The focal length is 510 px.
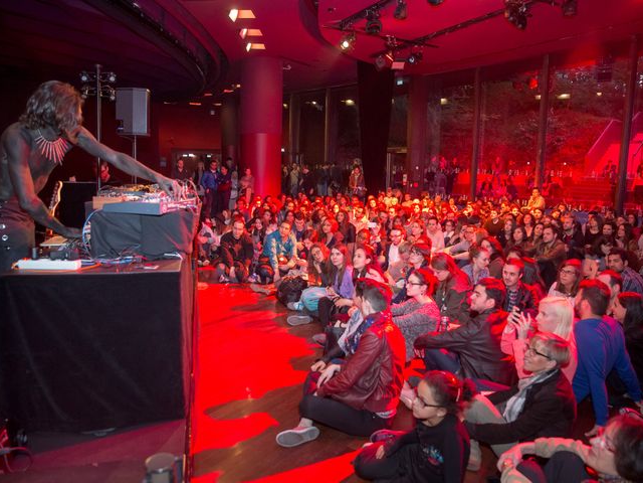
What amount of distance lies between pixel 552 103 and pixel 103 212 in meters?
12.2

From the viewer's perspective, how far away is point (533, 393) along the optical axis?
112 inches

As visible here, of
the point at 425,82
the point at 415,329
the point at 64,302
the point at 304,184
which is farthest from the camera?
the point at 304,184

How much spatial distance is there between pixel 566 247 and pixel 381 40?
6265 mm

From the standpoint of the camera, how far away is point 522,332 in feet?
11.8

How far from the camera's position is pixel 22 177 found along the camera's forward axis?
2.51 m

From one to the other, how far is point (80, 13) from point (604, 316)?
6.77 meters

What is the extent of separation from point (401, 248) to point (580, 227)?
3.72 meters

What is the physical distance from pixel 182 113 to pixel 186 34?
13346 mm

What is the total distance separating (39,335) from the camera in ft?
7.47

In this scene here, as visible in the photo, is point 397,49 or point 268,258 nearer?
point 268,258

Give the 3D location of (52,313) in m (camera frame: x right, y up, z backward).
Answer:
(-1.20, -0.32, -2.27)

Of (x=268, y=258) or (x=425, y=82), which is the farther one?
(x=425, y=82)

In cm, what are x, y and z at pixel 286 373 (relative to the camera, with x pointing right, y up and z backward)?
(-30, -115, -442)

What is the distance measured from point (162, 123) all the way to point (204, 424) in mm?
20823

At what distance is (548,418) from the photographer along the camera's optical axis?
2.74 m

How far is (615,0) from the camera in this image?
25.9ft

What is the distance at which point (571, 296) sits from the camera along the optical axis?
4.90 metres

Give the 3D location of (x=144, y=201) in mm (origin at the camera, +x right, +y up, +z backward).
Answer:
(-890, 199, -2560)

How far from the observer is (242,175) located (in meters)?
13.6

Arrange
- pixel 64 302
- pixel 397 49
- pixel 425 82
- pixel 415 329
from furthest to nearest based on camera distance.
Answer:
pixel 425 82, pixel 397 49, pixel 415 329, pixel 64 302

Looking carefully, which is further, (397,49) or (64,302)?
(397,49)

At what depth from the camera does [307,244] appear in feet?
25.5
